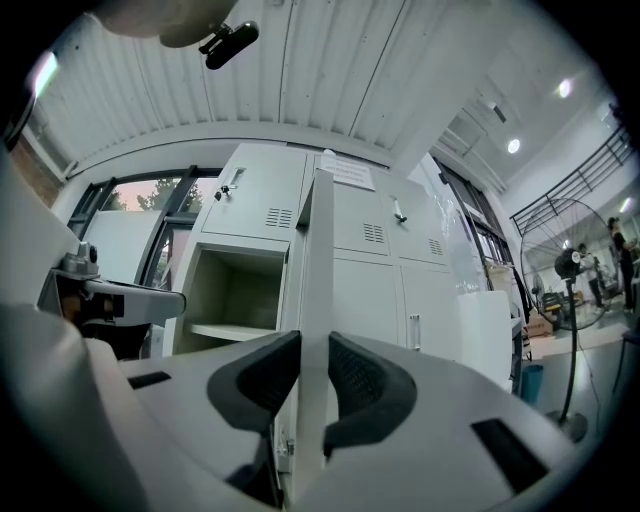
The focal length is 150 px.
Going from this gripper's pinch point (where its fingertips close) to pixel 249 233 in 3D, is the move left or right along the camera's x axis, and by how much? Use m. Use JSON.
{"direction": "left", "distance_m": 0.167}

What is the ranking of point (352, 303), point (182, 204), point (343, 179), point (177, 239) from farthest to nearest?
point (182, 204)
point (177, 239)
point (343, 179)
point (352, 303)

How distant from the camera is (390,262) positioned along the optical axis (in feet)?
1.371

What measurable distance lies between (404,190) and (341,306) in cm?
57.0

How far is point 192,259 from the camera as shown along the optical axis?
0.314 m

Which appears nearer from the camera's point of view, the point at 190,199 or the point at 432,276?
the point at 432,276

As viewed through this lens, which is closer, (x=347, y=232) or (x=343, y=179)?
(x=347, y=232)

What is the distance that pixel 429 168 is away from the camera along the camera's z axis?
175.2 centimetres

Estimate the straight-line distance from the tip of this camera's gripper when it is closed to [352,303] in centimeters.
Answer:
26.8

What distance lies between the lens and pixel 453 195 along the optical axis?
1648 millimetres

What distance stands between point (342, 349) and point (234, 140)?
5.630 ft

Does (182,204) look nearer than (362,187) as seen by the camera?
No

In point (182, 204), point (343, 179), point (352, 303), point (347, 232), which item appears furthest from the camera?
point (182, 204)

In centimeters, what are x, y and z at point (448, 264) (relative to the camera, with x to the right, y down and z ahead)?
(50.3, 2.4, 47.5)

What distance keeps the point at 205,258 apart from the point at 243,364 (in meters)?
0.431

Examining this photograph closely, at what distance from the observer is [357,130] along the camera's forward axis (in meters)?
1.221

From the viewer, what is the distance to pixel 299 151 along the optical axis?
0.531 m

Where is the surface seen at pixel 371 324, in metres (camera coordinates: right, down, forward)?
(0.132, 0.162, 0.341)

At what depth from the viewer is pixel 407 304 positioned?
1.247ft

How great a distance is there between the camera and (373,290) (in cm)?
37.5

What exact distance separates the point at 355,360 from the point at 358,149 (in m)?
1.680

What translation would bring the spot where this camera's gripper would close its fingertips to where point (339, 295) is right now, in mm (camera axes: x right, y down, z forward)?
(59, 36, 247)

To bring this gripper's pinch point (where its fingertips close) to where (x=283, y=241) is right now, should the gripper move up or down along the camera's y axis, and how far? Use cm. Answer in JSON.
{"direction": "up", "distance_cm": 9.5}

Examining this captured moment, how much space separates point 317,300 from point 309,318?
1.4 centimetres

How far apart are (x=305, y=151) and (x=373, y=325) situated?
658mm

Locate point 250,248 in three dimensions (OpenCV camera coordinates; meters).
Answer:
(-0.166, -0.024, 0.355)

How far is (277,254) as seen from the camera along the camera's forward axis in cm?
37.4
